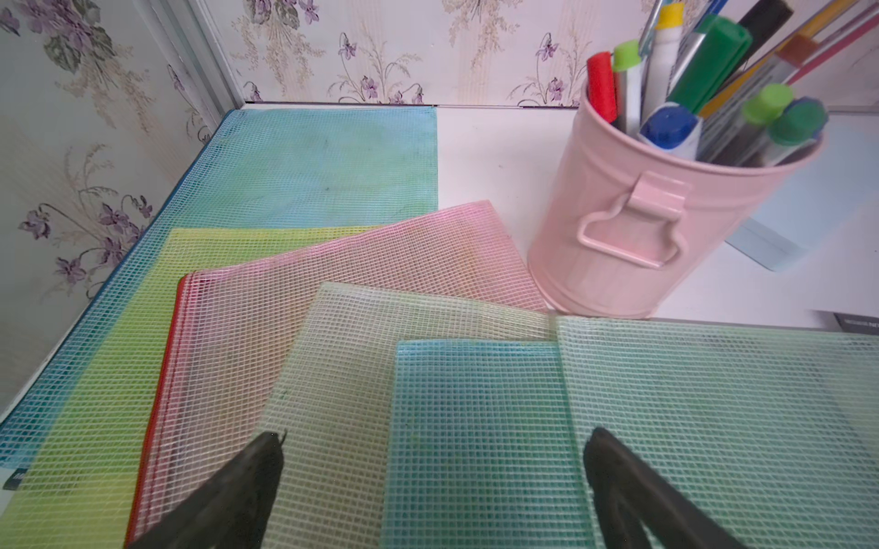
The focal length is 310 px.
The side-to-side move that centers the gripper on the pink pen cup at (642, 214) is 8.8 centimetres right.
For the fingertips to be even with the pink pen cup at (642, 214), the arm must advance 6.5 centimetres.
